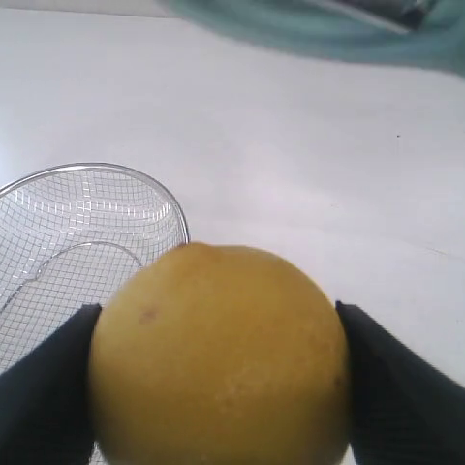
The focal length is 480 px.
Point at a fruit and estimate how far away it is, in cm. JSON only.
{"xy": [220, 356], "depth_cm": 8.3}
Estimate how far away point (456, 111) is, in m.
0.532
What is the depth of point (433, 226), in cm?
43.0
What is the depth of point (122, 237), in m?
0.426
